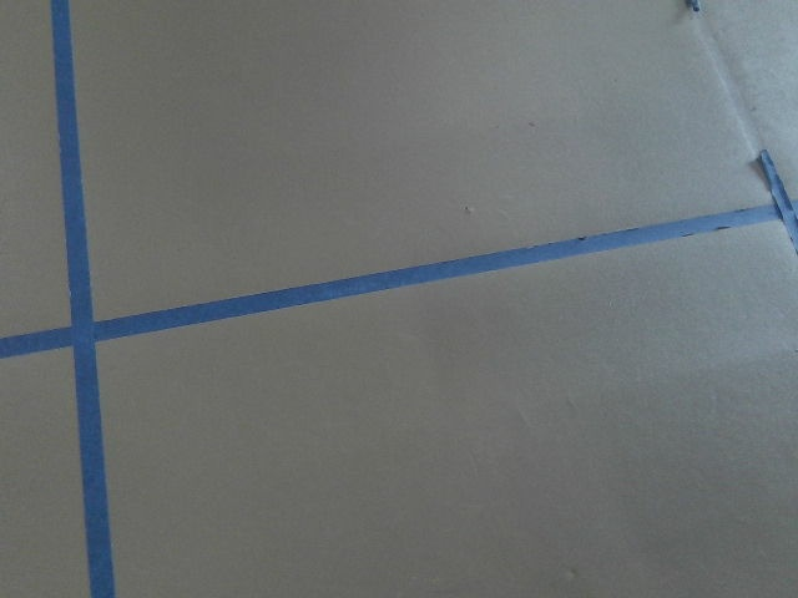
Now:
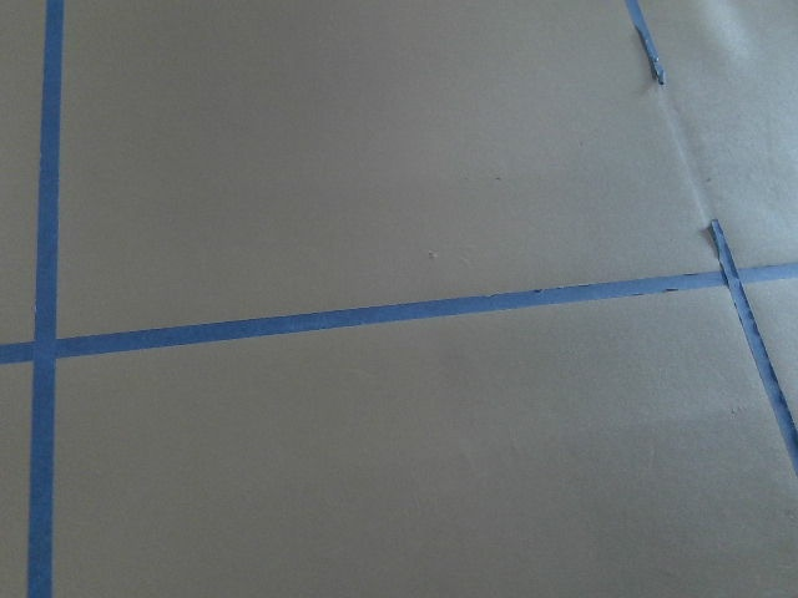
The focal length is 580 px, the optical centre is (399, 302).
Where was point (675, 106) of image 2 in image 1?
[712, 34]
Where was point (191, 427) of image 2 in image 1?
[237, 402]
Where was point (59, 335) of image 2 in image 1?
[96, 318]
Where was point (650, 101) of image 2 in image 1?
[685, 30]
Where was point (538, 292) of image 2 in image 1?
[582, 239]
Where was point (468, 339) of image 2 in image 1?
[512, 294]
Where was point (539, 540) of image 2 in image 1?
[602, 494]
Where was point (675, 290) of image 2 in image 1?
[726, 228]
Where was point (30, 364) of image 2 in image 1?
[70, 349]
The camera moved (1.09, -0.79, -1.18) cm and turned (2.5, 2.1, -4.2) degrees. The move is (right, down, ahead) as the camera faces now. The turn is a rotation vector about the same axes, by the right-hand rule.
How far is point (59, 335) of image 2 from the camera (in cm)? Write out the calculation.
Same point in image 1: (96, 318)
Lens distortion: small
With the camera's turn undone = (96, 318) rotated by (-2.5, -2.1, 4.2) degrees = (67, 320)
Parallax in y = 320 - 335 = -15 px
Pixels from centre = 320 - 302 = 18 px
Depth = (focal length · move down - pixels from centre · move ahead) / parallax = (580 · (-0.79) - 18 · (-1.18)) / (-15) = (-458.2 - (-21.24)) / (-15) = -436.96 / (-15) = 29.1 cm
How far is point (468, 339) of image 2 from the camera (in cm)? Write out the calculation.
Same point in image 1: (512, 294)
Lens distortion: small
With the camera's turn undone = (512, 294) rotated by (-2.5, -2.1, 4.2) degrees = (490, 327)
Parallax in x = 490 - 468 = 22 px
Pixels from centre = 490 - 399 = 91 px
Depth = (focal length · move right - pixels from centre · move ahead) / parallax = (580 · 1.09 - 91 · (-1.18)) / 22 = (632.2 - (-107.38)) / 22 = 739.58 / 22 = 33.6 cm
